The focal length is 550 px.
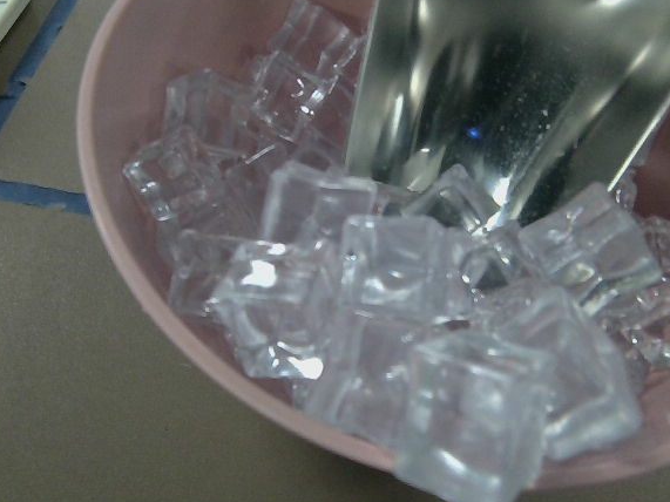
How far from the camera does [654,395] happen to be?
0.122 metres

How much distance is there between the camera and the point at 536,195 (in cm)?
17.7

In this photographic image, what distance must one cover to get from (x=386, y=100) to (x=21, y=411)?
0.542ft

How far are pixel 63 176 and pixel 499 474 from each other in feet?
0.715

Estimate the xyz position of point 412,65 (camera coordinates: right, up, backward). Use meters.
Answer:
(0.025, 0.060, -0.177)

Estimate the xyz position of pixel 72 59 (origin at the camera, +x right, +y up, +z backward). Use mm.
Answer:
(-129, 94, -272)

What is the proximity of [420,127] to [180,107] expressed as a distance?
80 millimetres

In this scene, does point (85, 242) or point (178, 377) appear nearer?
point (178, 377)

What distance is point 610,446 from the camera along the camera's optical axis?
0.311ft

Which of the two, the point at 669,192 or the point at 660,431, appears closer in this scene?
the point at 660,431

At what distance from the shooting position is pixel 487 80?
0.174 metres

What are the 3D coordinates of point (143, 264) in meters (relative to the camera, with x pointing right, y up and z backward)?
(-0.044, -0.003, -0.127)

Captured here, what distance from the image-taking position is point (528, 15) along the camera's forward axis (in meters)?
0.171

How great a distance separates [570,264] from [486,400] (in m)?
0.061

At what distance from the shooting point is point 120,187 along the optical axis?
0.148 m

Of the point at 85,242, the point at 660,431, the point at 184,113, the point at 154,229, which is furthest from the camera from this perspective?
the point at 85,242

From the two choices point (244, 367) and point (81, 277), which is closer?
point (244, 367)

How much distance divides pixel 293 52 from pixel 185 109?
5.5 cm

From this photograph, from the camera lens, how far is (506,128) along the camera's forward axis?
0.177 metres

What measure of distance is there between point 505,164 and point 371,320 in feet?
0.310

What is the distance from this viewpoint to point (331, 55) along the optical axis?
21.4 centimetres

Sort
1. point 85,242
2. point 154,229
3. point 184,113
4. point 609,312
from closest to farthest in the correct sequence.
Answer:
point 609,312 < point 154,229 < point 184,113 < point 85,242

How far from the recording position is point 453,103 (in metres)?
0.179
